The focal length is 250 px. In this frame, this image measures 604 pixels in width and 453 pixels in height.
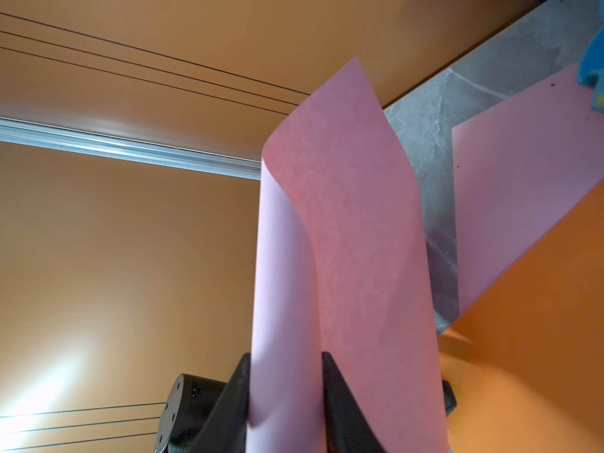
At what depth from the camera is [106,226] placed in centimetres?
62.7

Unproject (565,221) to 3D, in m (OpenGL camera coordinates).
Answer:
(0.159, 0.003, -0.165)

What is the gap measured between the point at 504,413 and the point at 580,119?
18.3 centimetres

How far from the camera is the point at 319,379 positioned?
75 mm

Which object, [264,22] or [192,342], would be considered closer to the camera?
[264,22]

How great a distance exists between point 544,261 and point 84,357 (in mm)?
881

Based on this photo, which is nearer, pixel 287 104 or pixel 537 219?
pixel 537 219

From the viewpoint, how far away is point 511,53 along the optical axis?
19.9 cm

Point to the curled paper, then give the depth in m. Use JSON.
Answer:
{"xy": [344, 255], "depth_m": 0.125}

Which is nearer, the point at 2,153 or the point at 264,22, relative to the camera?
the point at 264,22

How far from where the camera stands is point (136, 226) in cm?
65.1

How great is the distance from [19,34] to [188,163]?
1.365ft

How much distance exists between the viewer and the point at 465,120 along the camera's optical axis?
23.1 centimetres

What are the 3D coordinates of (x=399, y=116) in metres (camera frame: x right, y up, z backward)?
(0.117, 0.125, -0.313)

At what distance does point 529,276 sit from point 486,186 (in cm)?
6.8

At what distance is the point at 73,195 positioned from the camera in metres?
0.60

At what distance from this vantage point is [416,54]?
271mm

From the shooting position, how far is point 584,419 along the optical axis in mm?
151
